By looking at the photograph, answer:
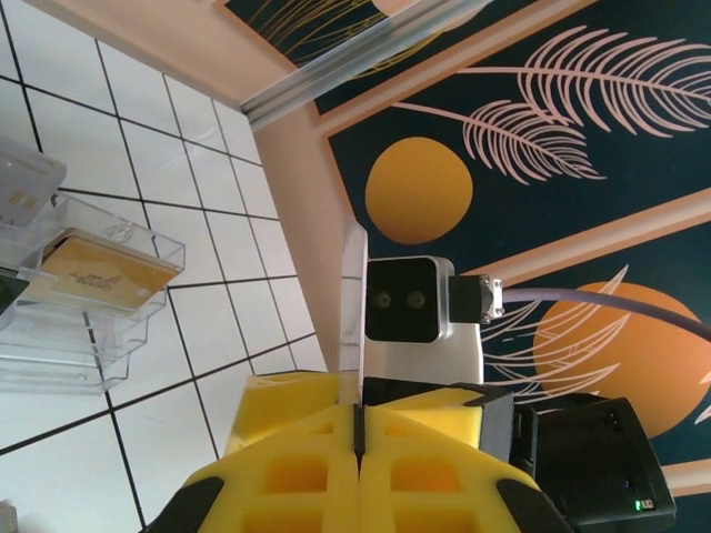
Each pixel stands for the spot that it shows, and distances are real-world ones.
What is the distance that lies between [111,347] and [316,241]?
457 mm

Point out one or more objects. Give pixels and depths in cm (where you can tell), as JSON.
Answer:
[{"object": "clear tray", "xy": [89, 343]}, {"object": "tan-yellow card", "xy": [104, 272], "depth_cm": 30.5}]

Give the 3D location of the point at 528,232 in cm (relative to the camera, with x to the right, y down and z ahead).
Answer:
(26.9, -5.6, 67.4)

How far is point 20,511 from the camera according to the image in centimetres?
28.4

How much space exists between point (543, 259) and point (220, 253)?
0.472 meters

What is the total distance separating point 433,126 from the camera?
72.2 centimetres

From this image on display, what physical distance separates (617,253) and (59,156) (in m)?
0.696

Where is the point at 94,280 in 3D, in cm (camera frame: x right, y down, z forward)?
(-18.1, 0.8, 30.5)

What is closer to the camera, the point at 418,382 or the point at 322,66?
the point at 418,382

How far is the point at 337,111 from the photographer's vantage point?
0.781 m

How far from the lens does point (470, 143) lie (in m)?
0.701

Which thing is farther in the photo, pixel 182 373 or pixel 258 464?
pixel 182 373

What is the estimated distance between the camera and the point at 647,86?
0.611 meters

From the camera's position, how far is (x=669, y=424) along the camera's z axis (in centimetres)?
61.4

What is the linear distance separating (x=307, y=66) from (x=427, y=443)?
787 mm

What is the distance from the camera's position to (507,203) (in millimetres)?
685

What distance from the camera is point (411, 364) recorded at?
21.1 centimetres

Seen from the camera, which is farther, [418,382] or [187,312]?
[187,312]
